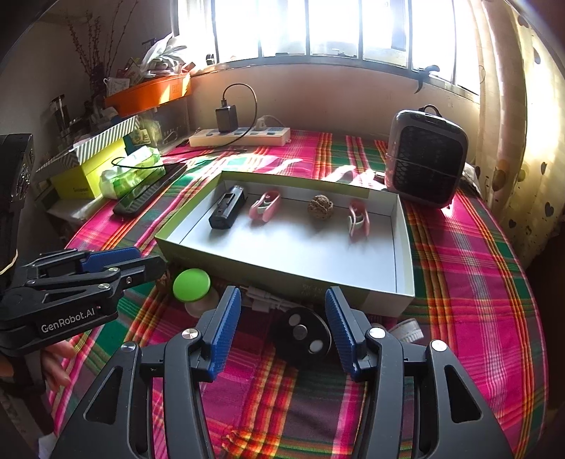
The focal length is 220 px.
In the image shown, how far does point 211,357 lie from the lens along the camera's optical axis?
0.069m

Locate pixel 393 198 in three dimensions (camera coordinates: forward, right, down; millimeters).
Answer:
(236, 136, -46)

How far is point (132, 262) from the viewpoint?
0.406 feet

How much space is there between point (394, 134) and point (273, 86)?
16.45 inches

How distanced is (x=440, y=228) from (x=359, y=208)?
12.6cm

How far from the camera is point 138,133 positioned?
1.605 feet

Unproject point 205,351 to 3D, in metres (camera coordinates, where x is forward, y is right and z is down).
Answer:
(0.071, -0.029, 0.043)

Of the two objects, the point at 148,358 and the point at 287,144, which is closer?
the point at 148,358

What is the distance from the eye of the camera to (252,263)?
164mm

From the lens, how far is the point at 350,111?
48.9 centimetres

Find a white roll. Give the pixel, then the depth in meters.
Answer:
[407, 330], 0.127 meters

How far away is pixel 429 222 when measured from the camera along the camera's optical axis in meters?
0.247

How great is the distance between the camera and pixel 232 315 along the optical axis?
9.8cm

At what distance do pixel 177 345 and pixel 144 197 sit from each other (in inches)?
12.84

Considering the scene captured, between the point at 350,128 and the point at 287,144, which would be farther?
the point at 350,128

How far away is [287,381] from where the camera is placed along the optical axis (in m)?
0.131

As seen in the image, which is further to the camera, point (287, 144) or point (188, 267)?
point (287, 144)

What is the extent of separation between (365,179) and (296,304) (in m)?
0.248
